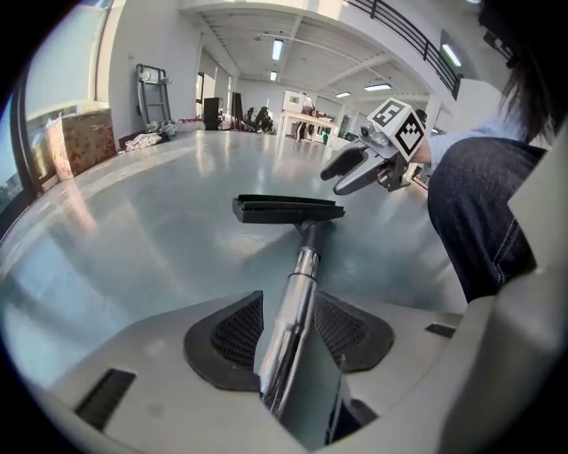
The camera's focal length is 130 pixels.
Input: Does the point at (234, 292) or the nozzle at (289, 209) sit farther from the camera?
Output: The nozzle at (289, 209)
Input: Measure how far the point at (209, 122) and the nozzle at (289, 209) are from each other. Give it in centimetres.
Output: 392.2 centimeters
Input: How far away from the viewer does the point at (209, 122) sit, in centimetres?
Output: 253.3 centimeters
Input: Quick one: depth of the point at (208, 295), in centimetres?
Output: 15.1 centimeters
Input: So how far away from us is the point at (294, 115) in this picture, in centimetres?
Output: 193.2 centimeters
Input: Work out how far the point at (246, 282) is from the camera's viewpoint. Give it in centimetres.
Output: 17.8 centimeters
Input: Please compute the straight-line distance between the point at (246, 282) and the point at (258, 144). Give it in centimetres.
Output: 118.2 centimeters
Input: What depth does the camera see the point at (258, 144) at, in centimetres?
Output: 104.1 centimeters
